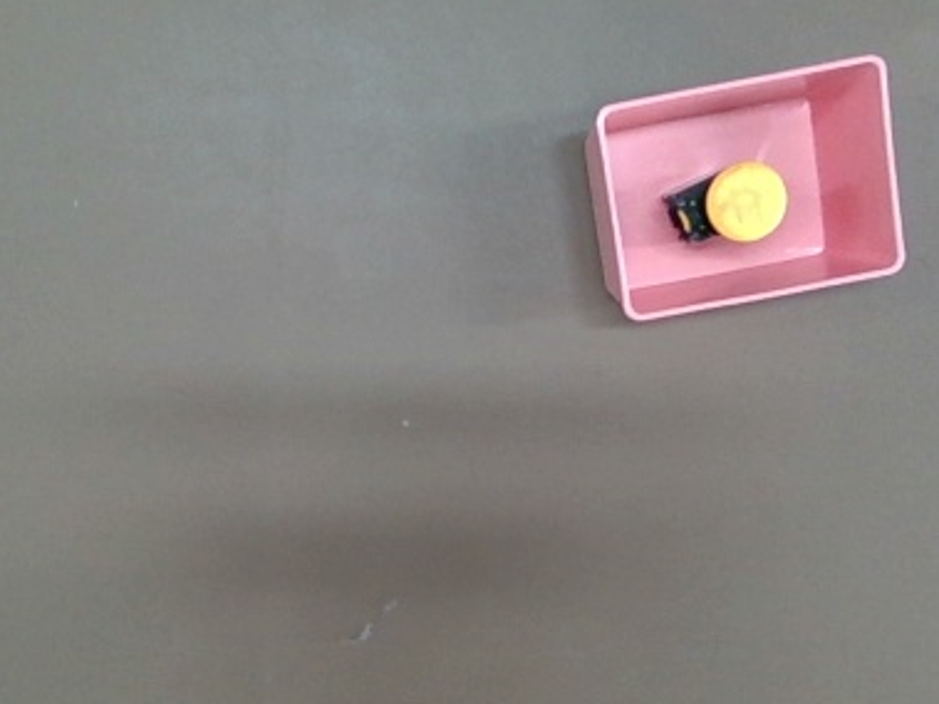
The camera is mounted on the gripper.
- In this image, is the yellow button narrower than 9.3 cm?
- yep
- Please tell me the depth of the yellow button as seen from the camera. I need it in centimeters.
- 46.7 cm, roughly.
